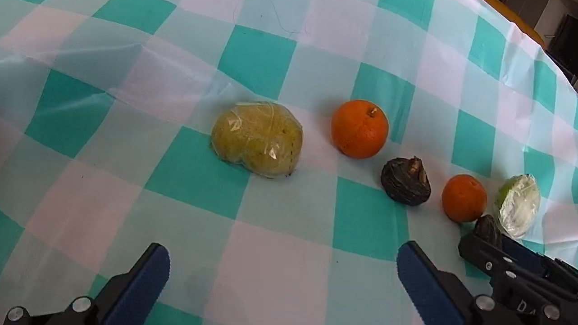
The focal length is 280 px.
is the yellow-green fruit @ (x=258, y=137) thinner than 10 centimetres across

Yes.

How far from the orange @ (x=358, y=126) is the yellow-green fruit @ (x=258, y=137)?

7.2 centimetres.

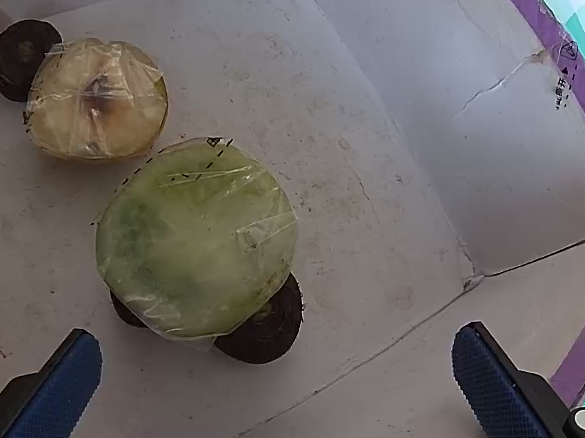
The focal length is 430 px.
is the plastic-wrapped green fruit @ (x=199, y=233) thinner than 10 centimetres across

Yes.

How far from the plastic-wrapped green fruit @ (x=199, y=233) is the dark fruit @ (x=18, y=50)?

13.5 centimetres.

